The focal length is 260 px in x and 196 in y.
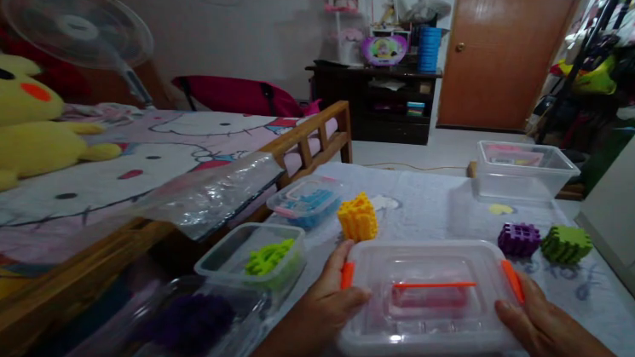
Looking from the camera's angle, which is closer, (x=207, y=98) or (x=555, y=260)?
(x=555, y=260)

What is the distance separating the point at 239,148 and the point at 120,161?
0.325 metres

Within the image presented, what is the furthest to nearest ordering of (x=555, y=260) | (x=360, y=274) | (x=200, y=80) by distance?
(x=200, y=80), (x=555, y=260), (x=360, y=274)

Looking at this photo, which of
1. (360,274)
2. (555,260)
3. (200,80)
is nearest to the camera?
(360,274)

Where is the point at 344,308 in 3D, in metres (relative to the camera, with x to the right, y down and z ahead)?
(0.027, 0.157, 0.256)

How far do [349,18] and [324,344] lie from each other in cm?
226.8

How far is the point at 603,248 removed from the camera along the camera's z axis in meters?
0.806

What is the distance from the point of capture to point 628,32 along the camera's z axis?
828mm

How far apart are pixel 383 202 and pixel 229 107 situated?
1.158m

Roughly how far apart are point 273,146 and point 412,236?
1.478ft

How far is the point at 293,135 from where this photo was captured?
787mm

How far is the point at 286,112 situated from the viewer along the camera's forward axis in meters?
1.413

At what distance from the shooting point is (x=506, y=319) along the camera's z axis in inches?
8.45

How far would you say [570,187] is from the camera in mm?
1214

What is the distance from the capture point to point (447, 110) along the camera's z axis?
2.371 m

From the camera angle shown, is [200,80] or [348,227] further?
[200,80]

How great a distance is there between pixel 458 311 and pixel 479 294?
0.113ft

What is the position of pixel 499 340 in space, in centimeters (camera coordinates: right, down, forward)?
(15.8, 19.5, 20.8)

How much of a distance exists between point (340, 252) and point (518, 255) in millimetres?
309

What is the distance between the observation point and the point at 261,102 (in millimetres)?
1374

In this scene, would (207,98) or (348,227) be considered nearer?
(348,227)

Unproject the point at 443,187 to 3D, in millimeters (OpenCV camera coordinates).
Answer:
(303, 31, 594)

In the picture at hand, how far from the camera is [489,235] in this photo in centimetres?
42.4
